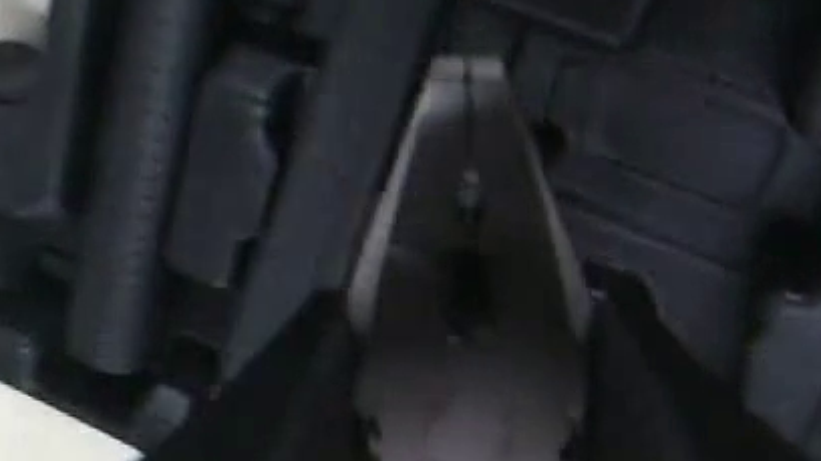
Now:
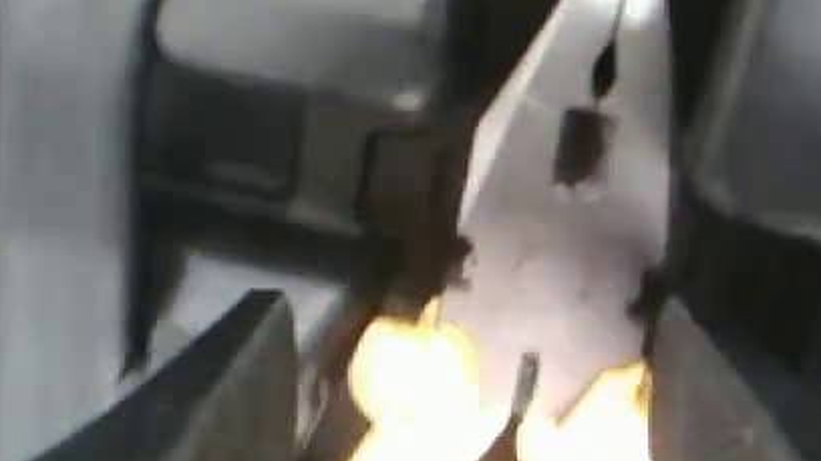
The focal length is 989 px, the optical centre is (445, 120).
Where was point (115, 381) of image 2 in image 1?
[372, 197]
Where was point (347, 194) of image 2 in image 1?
[537, 105]
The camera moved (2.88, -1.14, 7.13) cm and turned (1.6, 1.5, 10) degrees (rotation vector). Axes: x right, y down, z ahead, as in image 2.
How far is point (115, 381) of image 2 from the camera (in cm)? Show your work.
Same point in image 1: (372, 197)
Lens distortion: small
With the camera's turn undone = (372, 197) rotated by (-1.6, -1.5, -10) degrees = (363, 239)
Parallax in x = 363 - 115 = 248 px
Pixels from centre = 363 - 445 = -82 px
Depth = (focal length * move right - pixels from centre * move ahead) / parallax = (989 * 2.88 - (-82) * 7.13) / 248 = (2848.32 - (-584.66)) / 248 = 3432.98 / 248 = 13.8 cm
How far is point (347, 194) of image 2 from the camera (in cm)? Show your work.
Same point in image 1: (537, 105)
Lens distortion: small
With the camera's turn undone = (537, 105) rotated by (-1.6, -1.5, -10) degrees = (509, 119)
Parallax in x = 509 - 347 = 162 px
Pixels from centre = 509 - 445 = 64 px
Depth = (focal length * move right - pixels from centre * move ahead) / parallax = (989 * 2.88 - 64 * 7.13) / 162 = (2848.32 - 456.32) / 162 = 2392 / 162 = 14.8 cm
